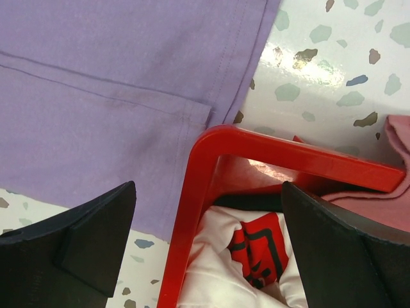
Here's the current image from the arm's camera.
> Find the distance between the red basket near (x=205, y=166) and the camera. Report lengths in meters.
~0.140 m
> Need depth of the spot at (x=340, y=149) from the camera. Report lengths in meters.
~0.213 m
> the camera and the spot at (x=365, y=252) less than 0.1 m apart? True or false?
true
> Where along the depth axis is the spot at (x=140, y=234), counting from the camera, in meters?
~0.251 m
